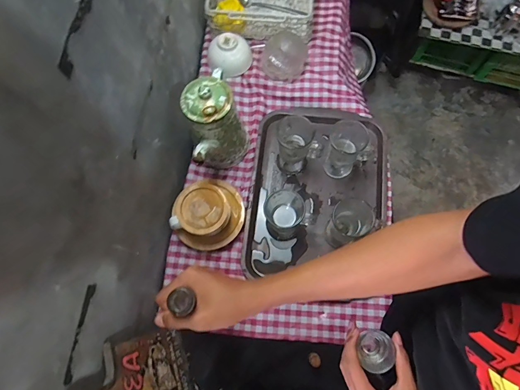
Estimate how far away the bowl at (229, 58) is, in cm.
79.4
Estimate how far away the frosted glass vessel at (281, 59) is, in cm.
78.1
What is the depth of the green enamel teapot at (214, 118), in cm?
69.5
